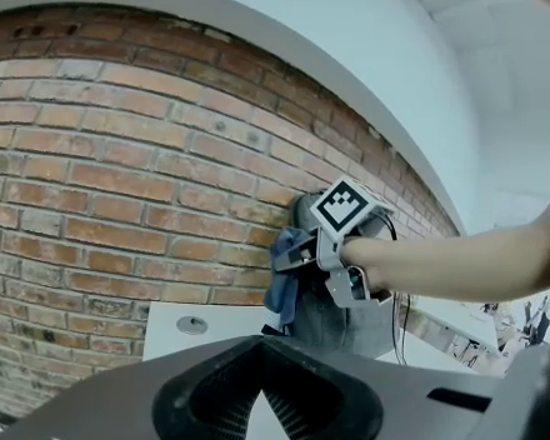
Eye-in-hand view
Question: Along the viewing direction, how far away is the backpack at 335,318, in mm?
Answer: 290

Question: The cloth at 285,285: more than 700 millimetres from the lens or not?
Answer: No

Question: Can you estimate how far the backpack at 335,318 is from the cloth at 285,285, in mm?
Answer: 105

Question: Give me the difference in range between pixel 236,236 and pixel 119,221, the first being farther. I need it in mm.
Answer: 136

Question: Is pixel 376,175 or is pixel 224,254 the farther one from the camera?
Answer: pixel 376,175

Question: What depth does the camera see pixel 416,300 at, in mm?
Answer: 890

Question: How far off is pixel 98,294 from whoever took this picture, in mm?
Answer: 301

